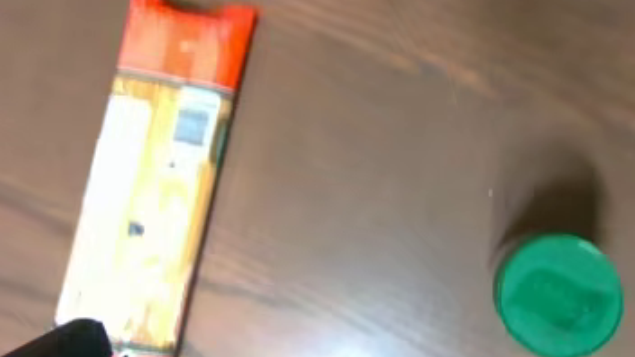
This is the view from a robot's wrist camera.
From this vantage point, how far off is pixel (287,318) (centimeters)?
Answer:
About 41.5 centimeters from the camera.
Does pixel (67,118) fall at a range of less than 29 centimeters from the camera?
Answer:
no
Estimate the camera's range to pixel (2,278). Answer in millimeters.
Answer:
467 millimeters, roughly.
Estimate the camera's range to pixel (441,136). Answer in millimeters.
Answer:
Somewhere near 399 millimeters.
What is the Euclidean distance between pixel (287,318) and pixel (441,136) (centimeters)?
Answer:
About 16.4 centimeters, straight-line.
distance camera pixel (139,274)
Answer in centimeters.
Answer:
Pixel (139,274) sits about 41.0 centimeters away.
